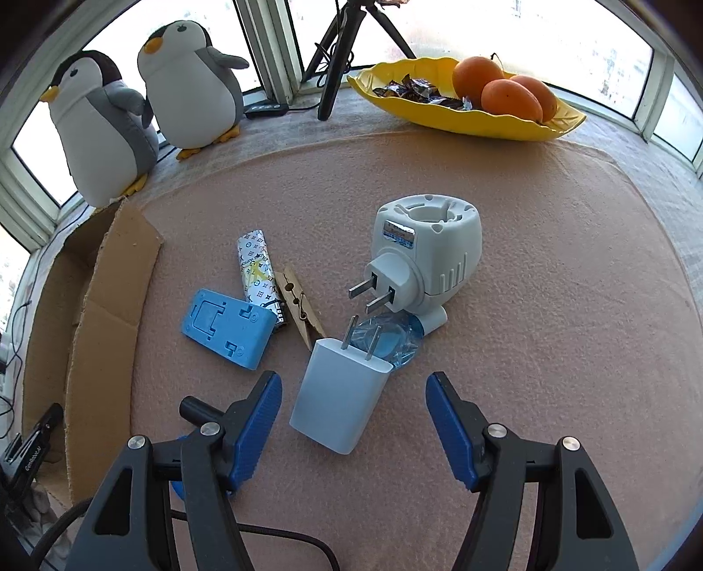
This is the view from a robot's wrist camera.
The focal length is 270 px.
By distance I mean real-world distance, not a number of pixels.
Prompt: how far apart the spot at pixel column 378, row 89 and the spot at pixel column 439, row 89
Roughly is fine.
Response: 12 cm

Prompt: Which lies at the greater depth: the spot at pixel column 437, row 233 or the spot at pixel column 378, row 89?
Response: the spot at pixel column 378, row 89

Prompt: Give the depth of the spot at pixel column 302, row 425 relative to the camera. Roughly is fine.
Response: 12 cm

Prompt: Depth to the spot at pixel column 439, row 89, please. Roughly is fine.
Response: 27 cm

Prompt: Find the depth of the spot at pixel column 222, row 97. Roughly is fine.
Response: 24 cm

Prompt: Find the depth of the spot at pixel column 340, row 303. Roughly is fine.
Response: 17 cm

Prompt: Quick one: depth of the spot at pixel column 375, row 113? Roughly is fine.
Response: 27 cm

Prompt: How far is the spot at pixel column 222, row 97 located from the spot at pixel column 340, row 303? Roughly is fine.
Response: 32 cm

